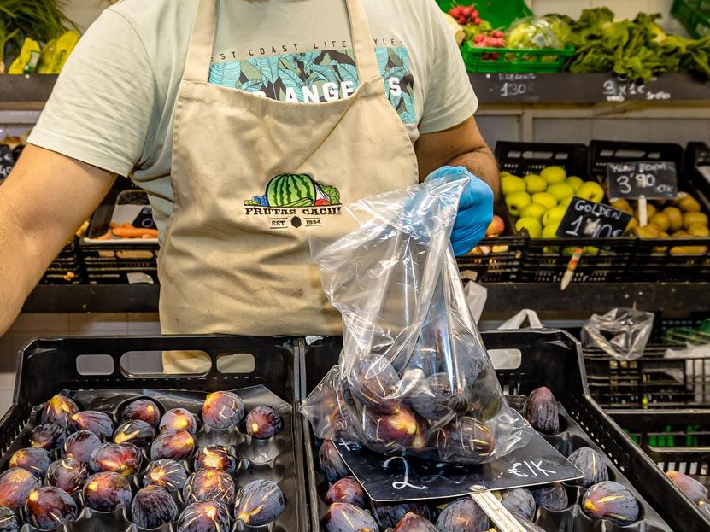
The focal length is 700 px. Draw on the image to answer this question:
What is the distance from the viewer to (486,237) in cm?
323

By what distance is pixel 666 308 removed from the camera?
3.33 metres

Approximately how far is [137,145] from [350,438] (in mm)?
919

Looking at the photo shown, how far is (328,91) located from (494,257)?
1.65 m

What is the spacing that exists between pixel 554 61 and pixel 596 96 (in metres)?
0.24

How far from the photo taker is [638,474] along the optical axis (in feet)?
3.83

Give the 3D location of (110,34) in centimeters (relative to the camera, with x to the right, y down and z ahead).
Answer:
(-59, -55, 159)

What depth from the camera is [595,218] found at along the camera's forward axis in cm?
328

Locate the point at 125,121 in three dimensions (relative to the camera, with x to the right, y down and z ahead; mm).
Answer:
(-546, -340, 1585)

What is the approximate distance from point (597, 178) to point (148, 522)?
11.7 feet

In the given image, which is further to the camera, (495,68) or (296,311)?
(495,68)

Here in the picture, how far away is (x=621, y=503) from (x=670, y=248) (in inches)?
97.4

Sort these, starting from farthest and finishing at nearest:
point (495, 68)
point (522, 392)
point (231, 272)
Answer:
point (495, 68)
point (231, 272)
point (522, 392)

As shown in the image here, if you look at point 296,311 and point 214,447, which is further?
point 296,311

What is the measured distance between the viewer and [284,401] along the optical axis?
1.39m

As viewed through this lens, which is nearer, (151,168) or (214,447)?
(214,447)

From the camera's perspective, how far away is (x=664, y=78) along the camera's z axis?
3.23 meters

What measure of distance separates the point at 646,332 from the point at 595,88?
1072mm

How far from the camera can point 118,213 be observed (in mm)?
3701

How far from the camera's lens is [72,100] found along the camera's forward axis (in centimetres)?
154

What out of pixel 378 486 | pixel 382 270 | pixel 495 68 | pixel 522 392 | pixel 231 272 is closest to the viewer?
pixel 378 486

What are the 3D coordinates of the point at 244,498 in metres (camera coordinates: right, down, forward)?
(-0.17, 0.35, 1.05)

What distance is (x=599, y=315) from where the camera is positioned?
3.42 meters
